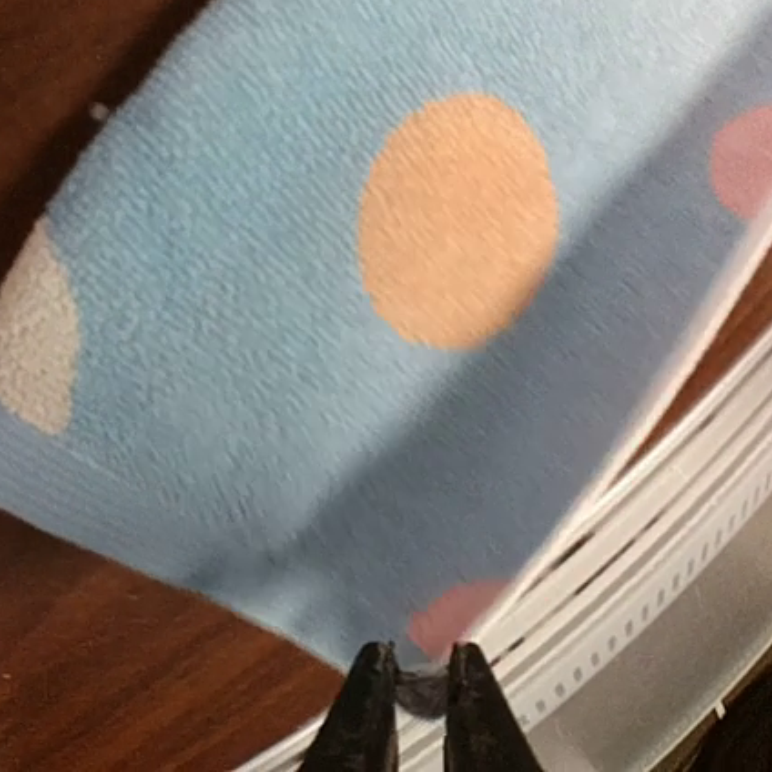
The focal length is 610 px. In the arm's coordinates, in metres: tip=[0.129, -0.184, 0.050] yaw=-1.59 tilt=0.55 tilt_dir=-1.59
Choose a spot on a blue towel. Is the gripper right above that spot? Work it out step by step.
Blue towel: at (355, 294)
Spot straight below the gripper: (319, 534)
Offset right in the picture ≈ 0.011 m
Offset up in the picture ≈ 0.051 m
Picture right, in the arm's axes = (cos(yaw), sin(yaw)) = (cos(-1.59), sin(-1.59)) = (-0.019, -1.000)
Picture up, in the arm's axes = (-sin(yaw), cos(yaw)) = (1.000, -0.019)
Move = offset right × picture right + offset up × picture up = 0.011 × (-0.019, -1.000) + 0.051 × (1.000, -0.019) = (0.051, -0.012) m
New position = tip + move = (0.129, -0.184) + (0.051, -0.012) = (0.180, -0.196) m
Distance to move = √(0.051² + (-0.012)²) = 0.052 m
Lined up (within 0.02 m)? 0.052 ≥ 0.02, so no
